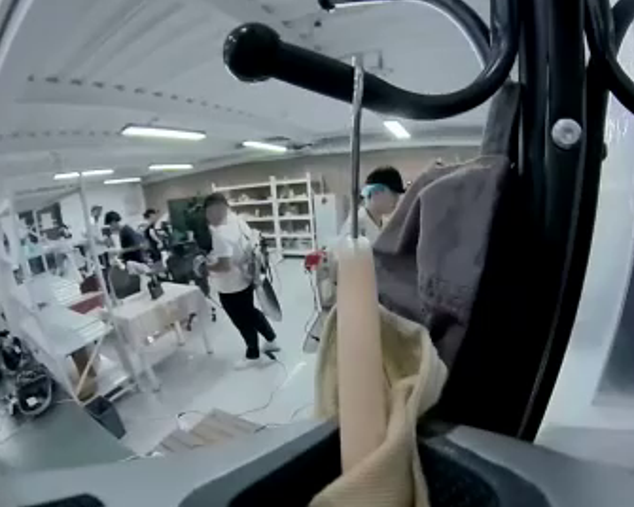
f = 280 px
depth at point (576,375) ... 0.3 m
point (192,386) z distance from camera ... 2.5 m
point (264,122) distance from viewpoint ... 4.4 m
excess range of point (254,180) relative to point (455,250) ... 5.3 m
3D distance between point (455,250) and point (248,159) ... 5.6 m
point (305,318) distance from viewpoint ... 3.6 m
